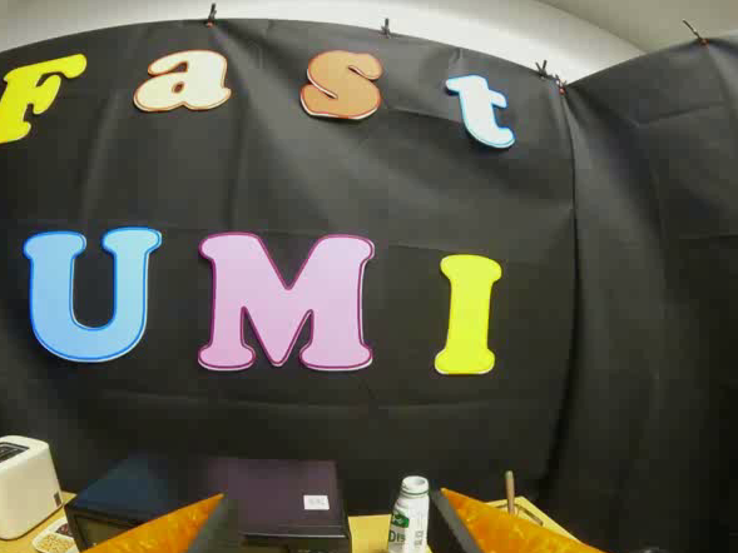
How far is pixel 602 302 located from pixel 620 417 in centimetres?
36.0

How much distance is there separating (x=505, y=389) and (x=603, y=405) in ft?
0.97

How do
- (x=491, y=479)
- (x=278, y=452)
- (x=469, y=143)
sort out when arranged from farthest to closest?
(x=469, y=143) → (x=491, y=479) → (x=278, y=452)

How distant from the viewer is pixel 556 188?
3.638 ft

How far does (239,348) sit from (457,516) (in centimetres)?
74.7

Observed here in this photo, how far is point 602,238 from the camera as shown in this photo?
3.426 ft

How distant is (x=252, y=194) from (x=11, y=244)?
592 millimetres

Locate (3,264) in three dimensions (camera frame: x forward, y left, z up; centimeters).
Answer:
(66.0, 82.4, 6.8)

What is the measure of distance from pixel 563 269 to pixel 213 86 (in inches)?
42.19

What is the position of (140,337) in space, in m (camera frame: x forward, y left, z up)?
(0.737, 0.464, -0.131)

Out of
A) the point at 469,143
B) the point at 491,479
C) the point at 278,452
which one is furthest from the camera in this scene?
the point at 469,143

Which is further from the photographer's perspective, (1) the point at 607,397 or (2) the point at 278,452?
(1) the point at 607,397

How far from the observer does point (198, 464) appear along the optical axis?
48.1 cm

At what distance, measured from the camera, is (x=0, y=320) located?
2.093 feet

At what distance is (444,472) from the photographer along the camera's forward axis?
86.4cm

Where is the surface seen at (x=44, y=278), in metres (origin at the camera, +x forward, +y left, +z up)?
(0.690, 0.698, 0.022)

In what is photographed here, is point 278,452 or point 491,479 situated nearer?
point 278,452

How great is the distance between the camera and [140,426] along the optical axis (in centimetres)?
70.2

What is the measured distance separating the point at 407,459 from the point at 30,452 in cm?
78.8

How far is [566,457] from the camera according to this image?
948mm

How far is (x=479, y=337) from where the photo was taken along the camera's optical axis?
0.94m

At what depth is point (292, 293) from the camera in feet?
2.76
